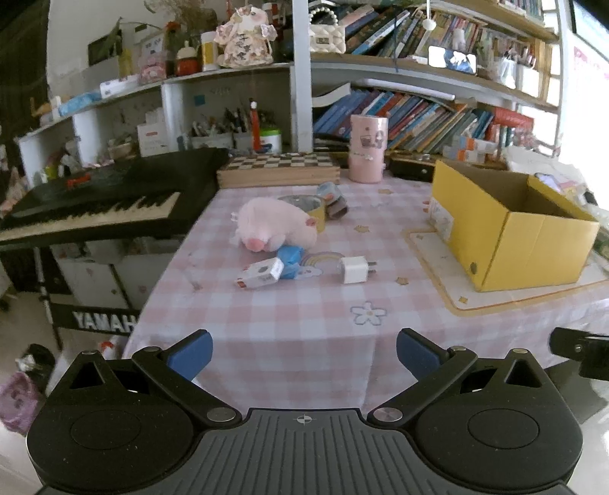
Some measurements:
Query: To set a cup down right next to the yellow cardboard box at (512, 232), which side of the image should it go on, left or right?
Result: Right
Query: If someone behind the camera can't find the pink plush pig, should I say check to the right or left of the pink cylinder at (369, 131)?
Result: Left
Query: If someone behind the camera can't find the pink plush pig, should I say check to the right or left of the pink cylinder at (369, 131)?
Result: Left
Query: Towing the pink plush pig and the pink cylinder at (369, 131) away from the lens together, is the pink plush pig the trailing one?
Result: Yes
Query: Compared with the pink cylinder at (369, 131), does the pink plush pig have more room between it and the photo's top edge?
Result: Yes
